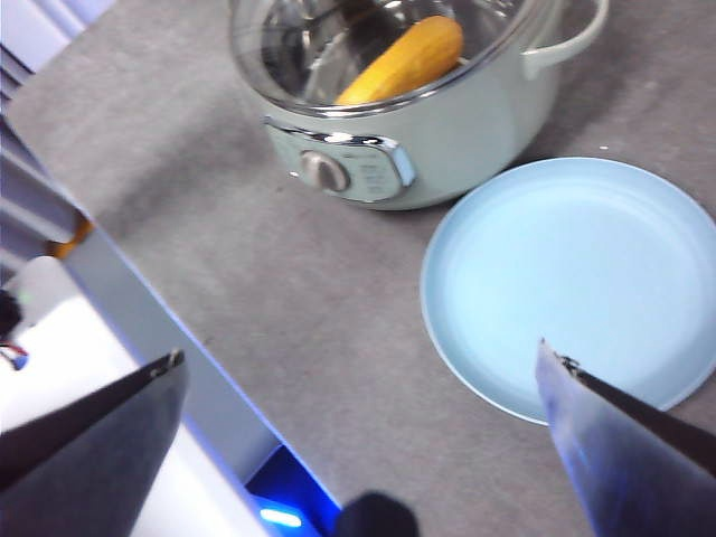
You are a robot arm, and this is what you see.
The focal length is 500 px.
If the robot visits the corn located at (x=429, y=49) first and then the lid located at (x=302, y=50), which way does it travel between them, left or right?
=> left
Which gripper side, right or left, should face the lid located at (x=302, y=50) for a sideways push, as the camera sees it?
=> left
